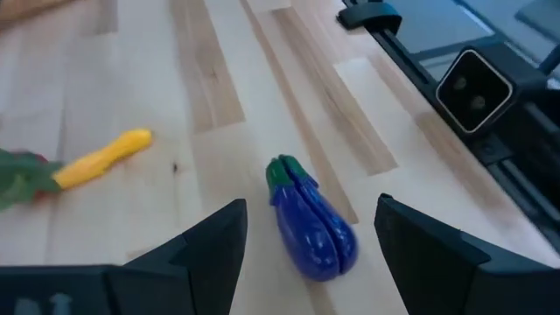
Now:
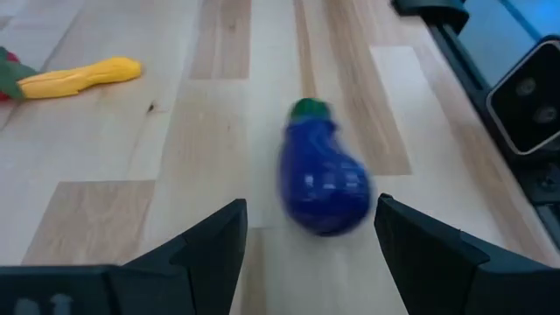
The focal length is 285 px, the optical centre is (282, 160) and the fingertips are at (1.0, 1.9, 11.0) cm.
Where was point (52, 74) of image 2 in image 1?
[82, 161]
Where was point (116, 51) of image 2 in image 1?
[121, 125]
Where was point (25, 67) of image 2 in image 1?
[52, 163]
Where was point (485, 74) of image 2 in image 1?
[427, 70]
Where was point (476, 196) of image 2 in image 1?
[447, 172]
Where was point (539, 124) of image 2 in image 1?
[475, 110]
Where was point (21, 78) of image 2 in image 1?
[53, 173]
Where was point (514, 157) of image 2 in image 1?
[464, 135]
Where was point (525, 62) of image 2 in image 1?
[456, 65]
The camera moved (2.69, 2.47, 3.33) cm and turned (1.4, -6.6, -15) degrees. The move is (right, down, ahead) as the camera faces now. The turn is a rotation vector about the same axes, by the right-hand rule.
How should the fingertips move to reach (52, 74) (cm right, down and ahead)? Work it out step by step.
In image 1: (82, 161)
Lens distortion: small
With the camera's turn undone = (82, 161) rotated by (-1.4, 6.6, 15) degrees = (133, 123)
Shift in x = 133 − 52 = 81 px
Pixels from centre = 133 − 282 = -149 px
Depth = (focal length × move right − pixels from centre × move ahead) ÷ shift = (285 × 2.69 − (-149) × 3.33) ÷ 81 = (766.65 − (-496.17)) ÷ 81 = 1262.82 ÷ 81 = 15.6 cm
Right of the camera ≈ -12.8 cm
Down from the camera ≈ -4.8 cm
Offset = (right, down, depth) − fingertips = (-12.8, -4.8, 15.6) − (1.0, 1.9, 11.0) = (-13.8, -6.7, 4.6) cm
Between the fingers? no
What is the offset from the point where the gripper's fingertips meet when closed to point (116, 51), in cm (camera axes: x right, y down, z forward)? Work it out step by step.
In image 1: (121, 125)
Lens distortion: small
With the camera's turn undone = (121, 125) rotated by (-1.4, 6.6, 15) degrees = (175, 100)
Shift in x = 175 − 116 = 59 px
Pixels from centre = 175 − 282 = -107 px
Depth = (focal length × move right − pixels from centre × move ahead) ÷ shift = (285 × 2.69 − (-107) × 3.33) ÷ 59 = (766.65 − (-356.31)) ÷ 59 = 1122.96 ÷ 59 = 19.0 cm
Right of the camera ≈ -11.2 cm
Down from the camera ≈ -7.4 cm
Offset = (right, down, depth) − fingertips = (-11.2, -7.4, 19.0) − (1.0, 1.9, 11.0) = (-12.2, -9.3, 8.0) cm
Between the fingers? no
